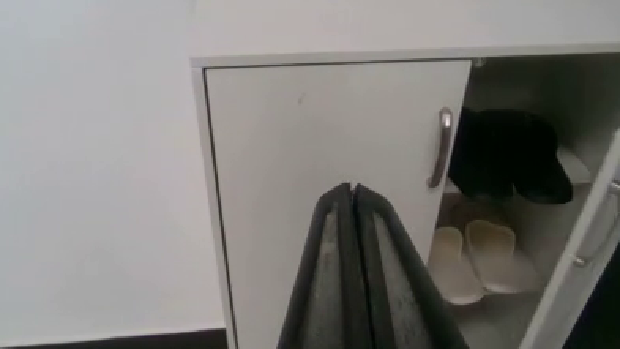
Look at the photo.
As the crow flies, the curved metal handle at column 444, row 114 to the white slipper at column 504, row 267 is 40.2 cm.
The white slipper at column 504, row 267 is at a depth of 86.1 cm.
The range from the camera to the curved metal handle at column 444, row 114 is 55.7 cm.
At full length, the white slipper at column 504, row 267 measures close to 14.1 cm.
